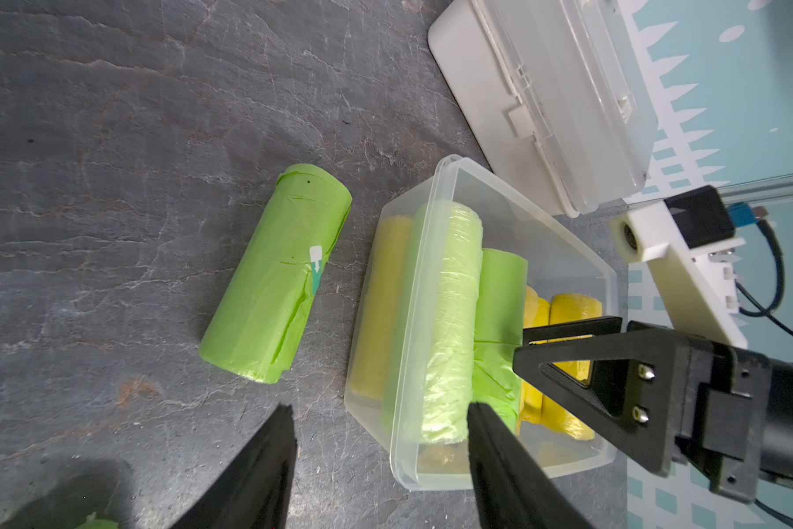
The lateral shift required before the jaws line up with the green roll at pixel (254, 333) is 7cm to the left.
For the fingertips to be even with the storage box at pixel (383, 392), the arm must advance 7cm.
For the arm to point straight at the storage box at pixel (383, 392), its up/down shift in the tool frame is 6cm down.
